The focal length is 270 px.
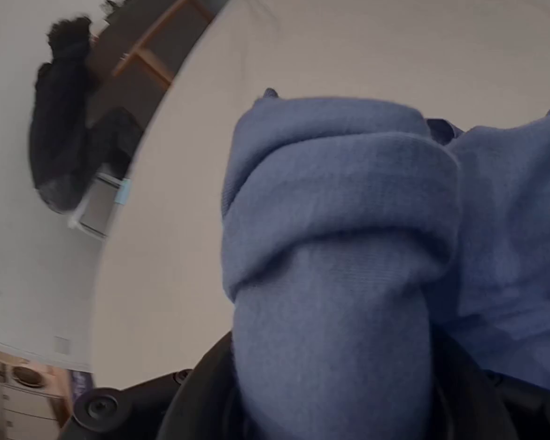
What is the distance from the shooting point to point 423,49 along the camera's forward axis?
0.174 metres

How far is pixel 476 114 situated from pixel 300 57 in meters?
0.211

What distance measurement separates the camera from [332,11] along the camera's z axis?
0.278m

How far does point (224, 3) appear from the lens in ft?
3.548

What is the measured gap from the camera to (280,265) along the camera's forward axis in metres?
0.068

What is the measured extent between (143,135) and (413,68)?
51.85 inches

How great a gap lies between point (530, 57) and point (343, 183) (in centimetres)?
21.5

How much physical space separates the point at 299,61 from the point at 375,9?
0.375ft

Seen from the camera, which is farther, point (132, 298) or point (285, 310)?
point (132, 298)

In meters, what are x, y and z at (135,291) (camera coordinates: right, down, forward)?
(-0.186, 0.094, 0.319)

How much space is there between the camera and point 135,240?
0.361m

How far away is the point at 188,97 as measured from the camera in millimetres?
427

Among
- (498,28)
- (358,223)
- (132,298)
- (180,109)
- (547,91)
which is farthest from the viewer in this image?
(180,109)

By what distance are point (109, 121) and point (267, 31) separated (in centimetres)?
103.0

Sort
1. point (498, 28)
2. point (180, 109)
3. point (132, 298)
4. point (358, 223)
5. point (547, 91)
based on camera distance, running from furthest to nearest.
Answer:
point (180, 109) > point (132, 298) > point (498, 28) > point (547, 91) > point (358, 223)

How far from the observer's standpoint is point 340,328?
0.059 meters

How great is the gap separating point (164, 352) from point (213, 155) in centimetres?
21.9

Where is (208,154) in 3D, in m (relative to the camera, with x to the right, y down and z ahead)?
(-0.080, -0.074, 0.304)

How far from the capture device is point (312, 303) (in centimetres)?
6.2

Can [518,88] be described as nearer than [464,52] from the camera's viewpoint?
Yes

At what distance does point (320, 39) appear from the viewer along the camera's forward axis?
26.3 centimetres

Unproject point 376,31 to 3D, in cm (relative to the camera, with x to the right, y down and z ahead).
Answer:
(9.7, -19.6, 21.5)

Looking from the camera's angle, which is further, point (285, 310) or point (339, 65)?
point (339, 65)
